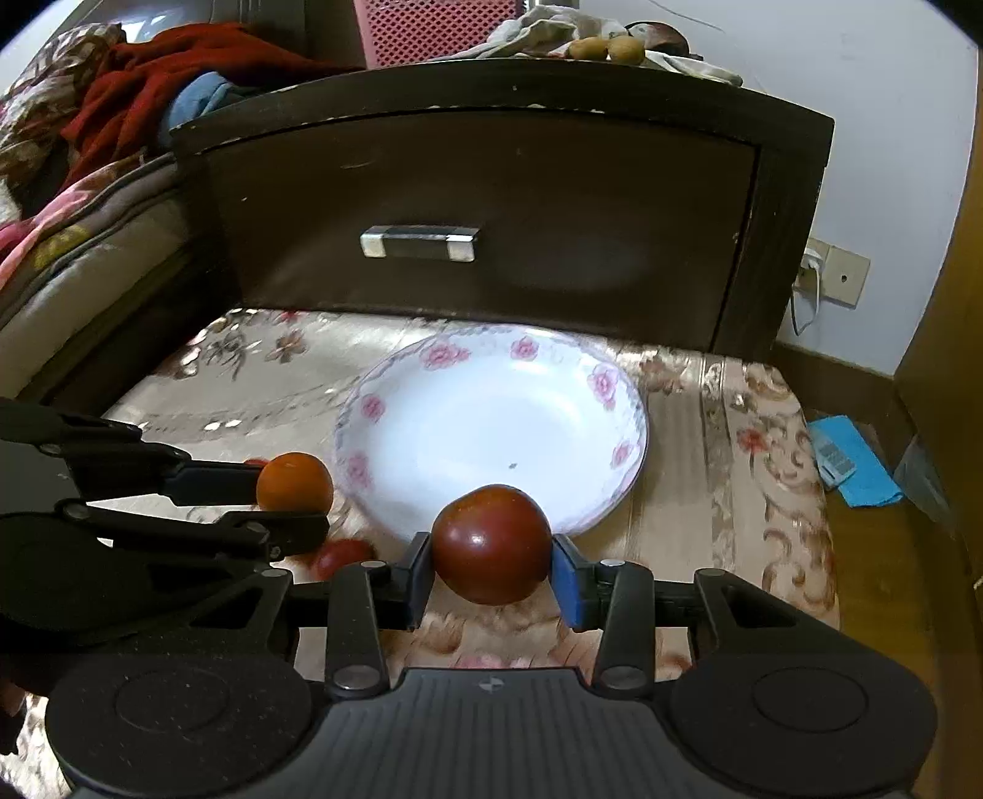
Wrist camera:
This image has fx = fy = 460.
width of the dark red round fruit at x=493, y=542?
3.4 cm.
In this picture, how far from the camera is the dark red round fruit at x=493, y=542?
12.2 cm.
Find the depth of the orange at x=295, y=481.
17.0 cm.
